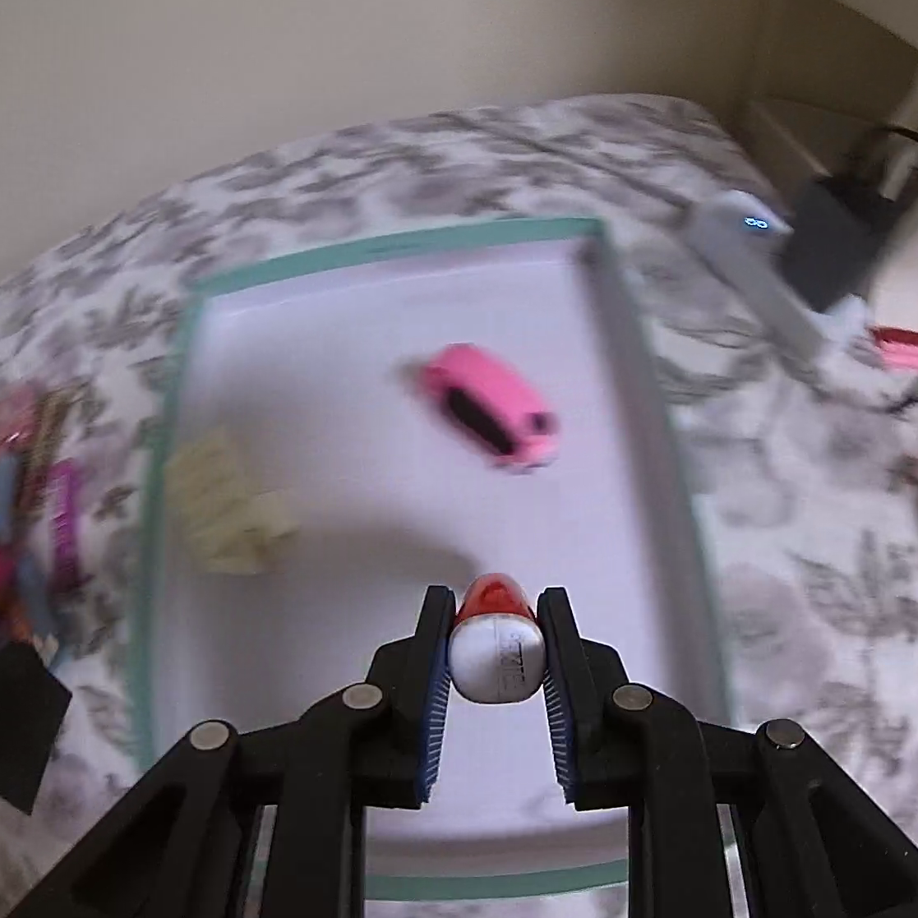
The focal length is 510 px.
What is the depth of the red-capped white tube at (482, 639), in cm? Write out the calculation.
Real span ≈ 1.9 cm
Endpoints: (449, 639), (543, 639)
Span in the image = 543 − 449 = 94 px
Distance from the camera = focal length × real span ÷ span in the image = 510 × 1.9 ÷ 94 = 10.3 cm
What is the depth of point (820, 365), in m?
0.234
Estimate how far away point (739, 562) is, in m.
0.196
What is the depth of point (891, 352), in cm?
24.5
